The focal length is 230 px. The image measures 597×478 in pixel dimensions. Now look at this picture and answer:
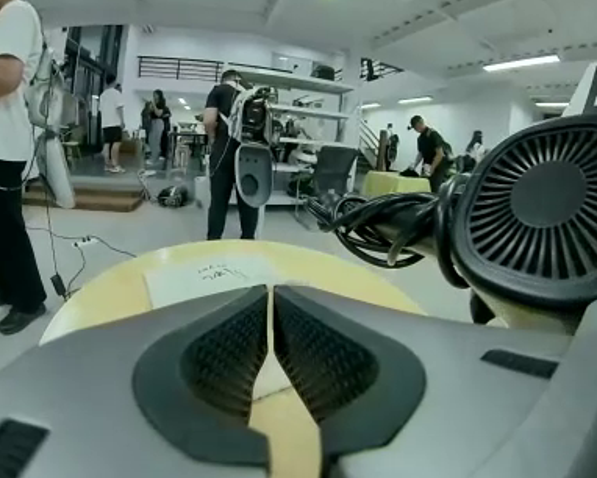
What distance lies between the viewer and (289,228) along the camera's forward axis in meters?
2.903

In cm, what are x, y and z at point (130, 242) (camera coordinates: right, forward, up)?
(-154.2, 191.9, -10.9)

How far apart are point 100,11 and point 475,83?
7.582m

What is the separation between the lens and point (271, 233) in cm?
271.3

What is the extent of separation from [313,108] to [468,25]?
2.638m

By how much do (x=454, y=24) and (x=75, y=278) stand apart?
5119 mm

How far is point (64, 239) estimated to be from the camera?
1.636 m

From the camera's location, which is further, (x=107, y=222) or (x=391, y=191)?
(x=391, y=191)

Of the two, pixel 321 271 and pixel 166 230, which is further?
pixel 166 230

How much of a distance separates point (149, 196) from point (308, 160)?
94.41 inches

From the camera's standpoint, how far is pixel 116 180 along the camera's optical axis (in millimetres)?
2860

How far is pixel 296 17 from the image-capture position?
2.540 m

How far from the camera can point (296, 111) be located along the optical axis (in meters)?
2.819

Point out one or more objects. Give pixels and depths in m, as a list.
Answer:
- tabletop (100, 303): 0.320 m

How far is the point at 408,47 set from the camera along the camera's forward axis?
10.570 ft

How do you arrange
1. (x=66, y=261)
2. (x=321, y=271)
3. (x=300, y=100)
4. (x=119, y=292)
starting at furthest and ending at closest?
(x=300, y=100)
(x=66, y=261)
(x=321, y=271)
(x=119, y=292)

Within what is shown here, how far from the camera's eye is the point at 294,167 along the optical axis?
311.6 cm

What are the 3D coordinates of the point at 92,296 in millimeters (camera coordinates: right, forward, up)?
(-337, 324, -118)
